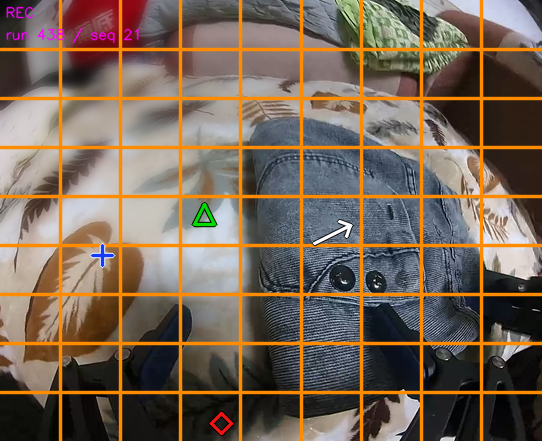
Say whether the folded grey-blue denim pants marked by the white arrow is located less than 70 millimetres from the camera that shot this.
No.
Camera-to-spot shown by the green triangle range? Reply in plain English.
The depth is 188 millimetres.
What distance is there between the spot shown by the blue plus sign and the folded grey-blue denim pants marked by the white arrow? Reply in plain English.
Best guess: 189 millimetres.
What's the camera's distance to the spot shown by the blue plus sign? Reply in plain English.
Somewhere near 149 millimetres.
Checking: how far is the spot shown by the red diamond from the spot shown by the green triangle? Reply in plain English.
approx 159 millimetres
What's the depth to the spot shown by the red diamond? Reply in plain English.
Depth: 94 millimetres.
